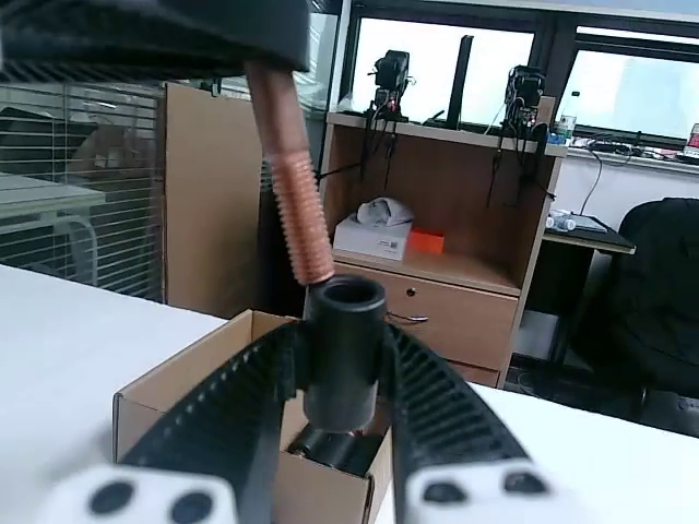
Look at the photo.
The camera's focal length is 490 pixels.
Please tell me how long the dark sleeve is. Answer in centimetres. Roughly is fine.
4 centimetres
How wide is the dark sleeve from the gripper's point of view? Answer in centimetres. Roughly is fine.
2 centimetres
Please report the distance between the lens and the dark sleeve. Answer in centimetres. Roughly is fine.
12 centimetres
